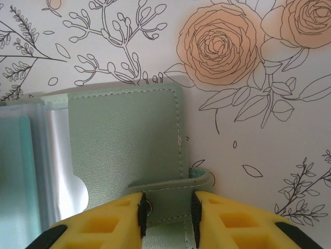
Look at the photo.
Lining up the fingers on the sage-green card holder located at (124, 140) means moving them 22 millimetres to the left and 22 millimetres up.
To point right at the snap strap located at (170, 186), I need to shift 1 millimetre to the right and 5 millimetres up.
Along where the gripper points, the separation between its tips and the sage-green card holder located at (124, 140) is 18 millimetres.
